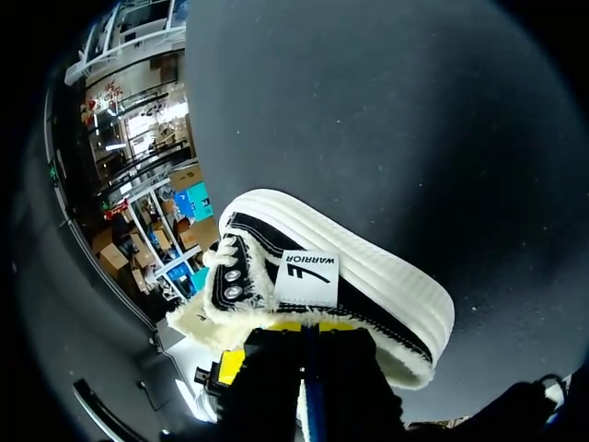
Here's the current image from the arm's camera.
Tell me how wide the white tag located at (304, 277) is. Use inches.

Probably around 1.4 in.

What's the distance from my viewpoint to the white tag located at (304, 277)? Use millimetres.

108 mm from the camera.

